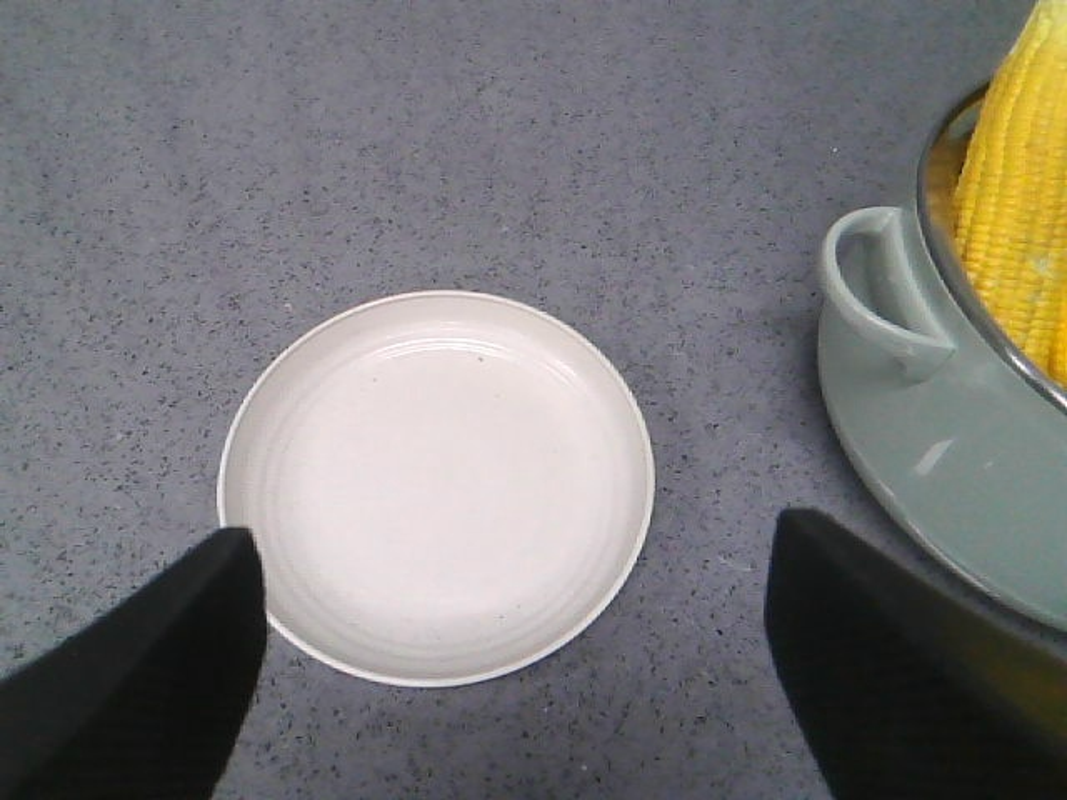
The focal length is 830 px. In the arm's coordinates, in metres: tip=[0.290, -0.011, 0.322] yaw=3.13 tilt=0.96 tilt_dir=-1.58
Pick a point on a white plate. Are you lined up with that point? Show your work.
White plate: at (434, 484)
Where the gripper would land if lowered vertically: (495, 790)
Offset right in the image: about -0.030 m
Offset up in the image: about 0.128 m
Image right, in the arm's axes = (cos(yaw), sin(yaw)) = (cos(3.13), sin(3.13)) = (-1.000, 0.012)
Image up, in the arm's axes = (-sin(yaw), cos(yaw)) = (-0.012, -1.000)
Move = offset right * image right + offset up * image up = -0.030 * (-1.000, 0.012) + 0.128 * (-0.012, -1.000) = (0.028, -0.128) m
Goal = tip + move = (0.290, -0.011) + (0.028, -0.128) = (0.318, -0.139) m
Distance to move = sqrt(0.028^2 + (-0.128)^2) = 0.131 m
Lined up (within 0.02 m)? 0.131 >= 0.02, so no
